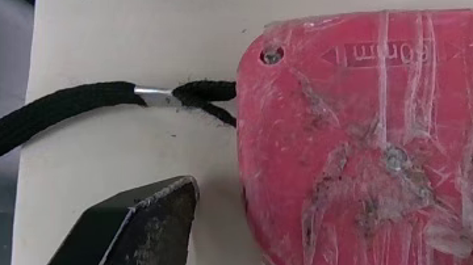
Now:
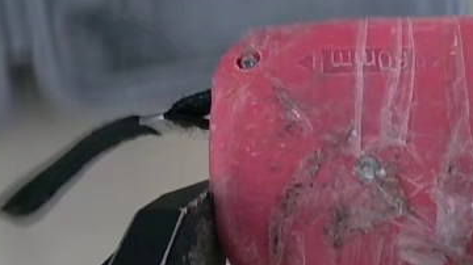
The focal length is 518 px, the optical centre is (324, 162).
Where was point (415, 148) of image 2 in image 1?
moved
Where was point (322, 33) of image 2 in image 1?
moved
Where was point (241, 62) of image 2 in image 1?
moved
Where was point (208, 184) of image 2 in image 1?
on the gripper
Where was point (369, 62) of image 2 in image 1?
moved
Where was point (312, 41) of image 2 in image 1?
moved
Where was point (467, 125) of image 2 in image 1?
moved
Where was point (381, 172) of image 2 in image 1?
moved
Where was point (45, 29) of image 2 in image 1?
out of view
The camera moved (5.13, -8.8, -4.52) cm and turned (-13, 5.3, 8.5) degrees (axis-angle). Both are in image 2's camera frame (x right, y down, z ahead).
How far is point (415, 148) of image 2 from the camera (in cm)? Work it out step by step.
In image 1: it moved, so can't triangulate
Depth ≈ 8.7 cm
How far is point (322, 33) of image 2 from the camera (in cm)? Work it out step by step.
In image 1: it moved, so can't triangulate
Depth ≈ 9.4 cm
